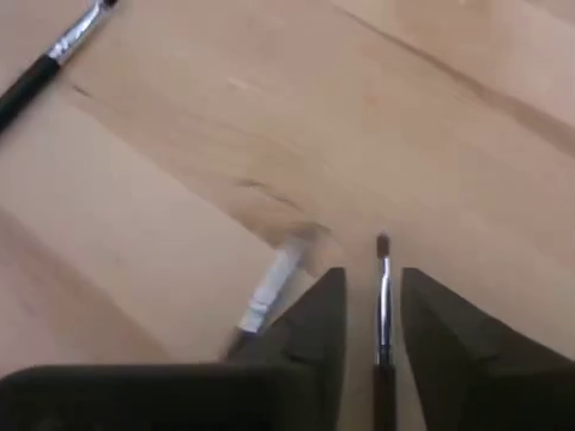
[request] Vertically, in the tool's frame, how far is it from the tool tip's line to the metal ferrule seen at <67, 46>? Tell me briefly.
[reply] 0.07 m up.
[request] Does aligning the hand with the metal ferrule seen at <67, 46> involve moving right? (Y/N)
[reply] N
[request] distance from camera to the metal ferrule seen at <67, 46>? Answer in a sentence.
[reply] I'd estimate 0.15 m.
